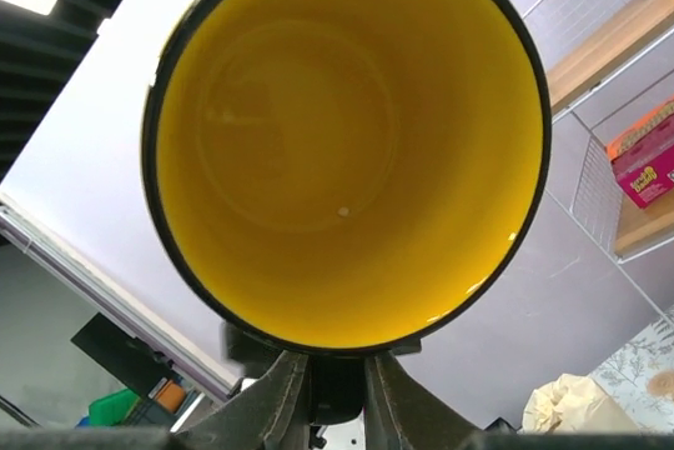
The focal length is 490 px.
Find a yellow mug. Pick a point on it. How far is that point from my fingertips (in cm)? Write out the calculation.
Where the fingertips would meet: at (339, 342), depth ≈ 14.9 cm
Yellow mug: at (347, 130), depth ≈ 15.9 cm
Ahead = object depth - fingertip depth = 15.9 - 14.9 = 1.0 cm
Right of the fingertips ≈ 0.3 cm
Down from the fingertips ≈ -6.7 cm
Total distance = √(ahead² + right² + down²) = √(1.0² + 0.3² + (-6.7)²) = 6.8 cm
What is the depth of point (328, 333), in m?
0.126
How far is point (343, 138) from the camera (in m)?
0.159
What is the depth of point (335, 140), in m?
0.159
